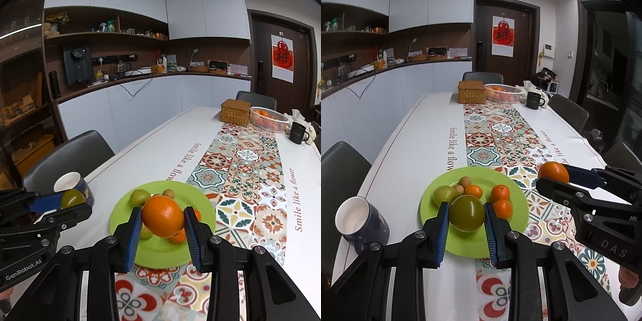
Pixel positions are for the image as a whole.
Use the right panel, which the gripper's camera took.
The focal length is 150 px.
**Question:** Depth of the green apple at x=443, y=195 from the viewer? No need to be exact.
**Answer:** It's roughly 27 centimetres from the lens.

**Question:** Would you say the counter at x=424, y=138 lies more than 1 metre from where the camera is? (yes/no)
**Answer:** No

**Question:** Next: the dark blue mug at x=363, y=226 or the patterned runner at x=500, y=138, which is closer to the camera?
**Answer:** The dark blue mug, I think.

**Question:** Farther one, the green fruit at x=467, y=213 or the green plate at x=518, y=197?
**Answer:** It would be the green plate.

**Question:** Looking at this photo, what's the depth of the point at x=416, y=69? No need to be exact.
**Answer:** Approximately 148 centimetres.

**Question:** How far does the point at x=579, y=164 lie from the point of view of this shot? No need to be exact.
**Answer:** The point at x=579, y=164 sits about 46 centimetres away.

